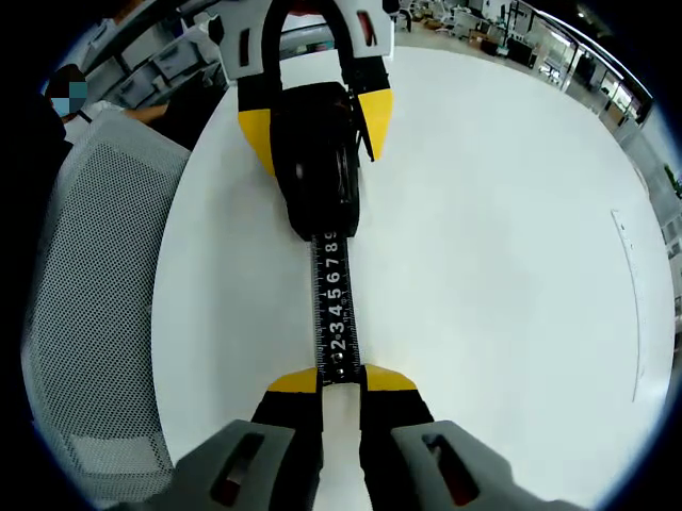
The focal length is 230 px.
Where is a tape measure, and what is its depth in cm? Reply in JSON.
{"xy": [337, 357], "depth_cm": 11.8}
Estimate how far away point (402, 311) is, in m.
0.135
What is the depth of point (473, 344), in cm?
12.2
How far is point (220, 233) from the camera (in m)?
0.169
